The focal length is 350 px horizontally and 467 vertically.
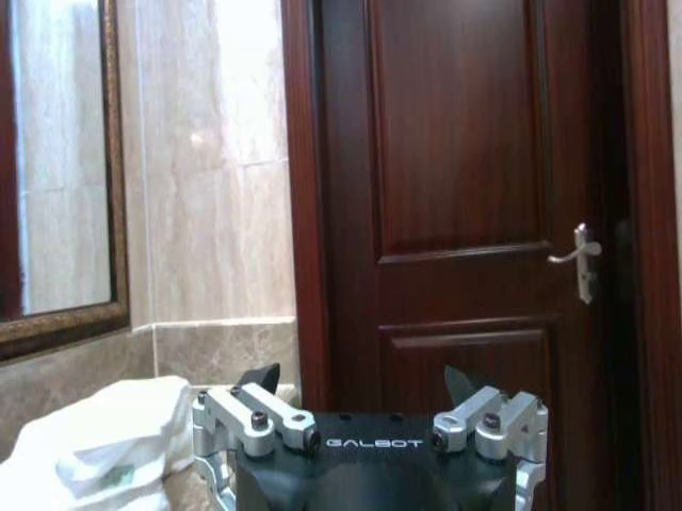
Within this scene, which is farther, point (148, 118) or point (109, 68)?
point (148, 118)

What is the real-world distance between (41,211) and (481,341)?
1.118 m

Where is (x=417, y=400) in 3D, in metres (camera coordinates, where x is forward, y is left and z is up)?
(0.859, -0.178, -0.263)

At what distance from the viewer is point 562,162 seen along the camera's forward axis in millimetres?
819

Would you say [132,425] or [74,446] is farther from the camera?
[132,425]

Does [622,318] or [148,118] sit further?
[148,118]

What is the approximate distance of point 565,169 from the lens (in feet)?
2.683

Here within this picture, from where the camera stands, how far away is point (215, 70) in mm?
844

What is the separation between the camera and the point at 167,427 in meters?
0.408

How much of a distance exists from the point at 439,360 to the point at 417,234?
238 millimetres

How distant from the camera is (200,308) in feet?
2.680

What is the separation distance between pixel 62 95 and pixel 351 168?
0.748 meters

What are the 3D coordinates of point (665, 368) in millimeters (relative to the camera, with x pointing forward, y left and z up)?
(689, -639, -164)

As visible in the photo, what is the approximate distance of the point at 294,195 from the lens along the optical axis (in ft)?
2.546

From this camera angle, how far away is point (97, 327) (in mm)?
662

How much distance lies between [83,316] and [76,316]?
0.015 meters

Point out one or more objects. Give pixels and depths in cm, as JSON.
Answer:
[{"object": "towel", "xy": [97, 452], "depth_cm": 33.3}]

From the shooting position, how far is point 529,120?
83.0cm
